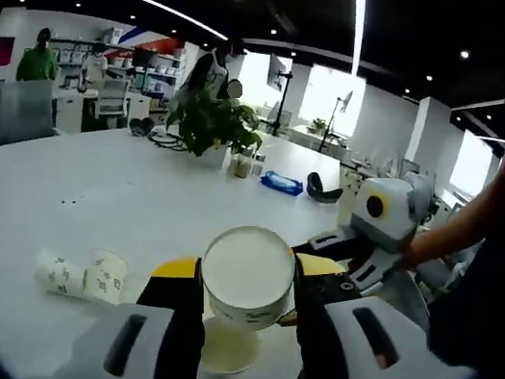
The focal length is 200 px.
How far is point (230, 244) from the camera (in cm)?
10.7
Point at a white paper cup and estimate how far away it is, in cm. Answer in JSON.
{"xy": [247, 263], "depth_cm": 9.9}
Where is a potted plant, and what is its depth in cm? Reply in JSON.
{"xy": [214, 124], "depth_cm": 73.3}
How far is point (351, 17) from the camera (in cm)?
265.2
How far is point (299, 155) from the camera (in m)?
1.526
